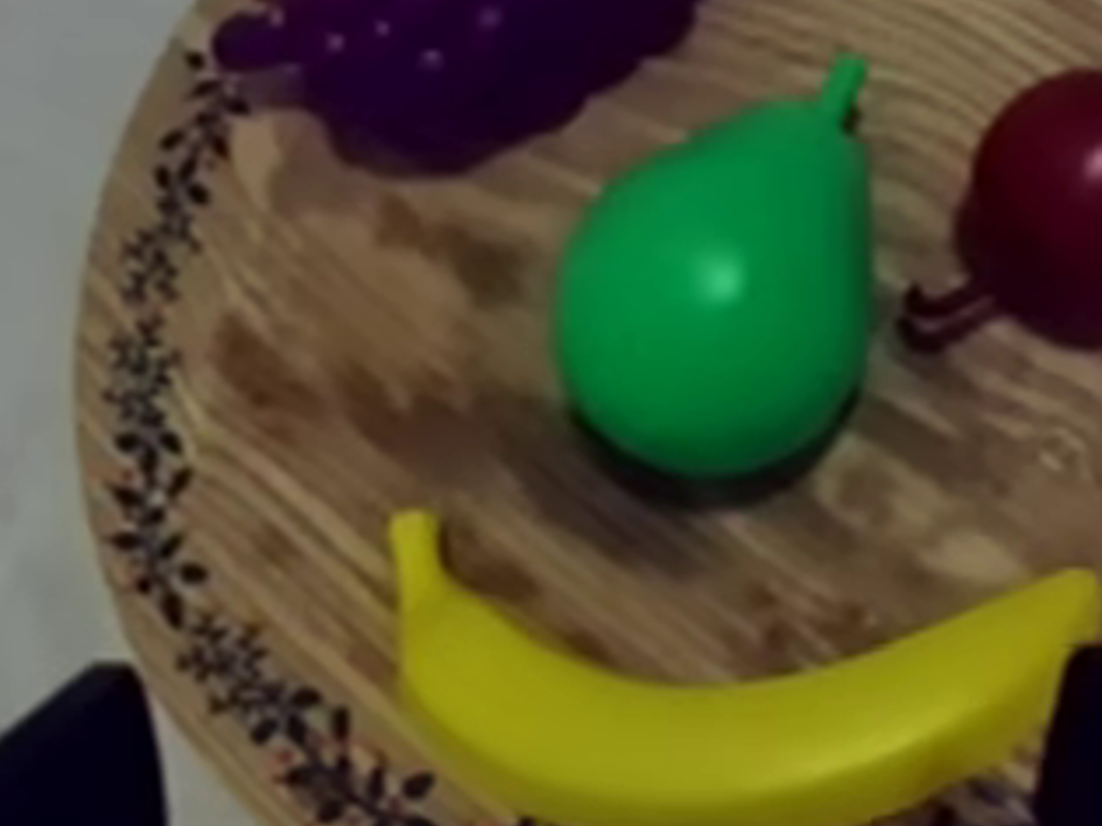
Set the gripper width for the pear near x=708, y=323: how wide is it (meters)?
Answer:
0.062
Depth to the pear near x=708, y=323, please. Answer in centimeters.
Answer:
25.5
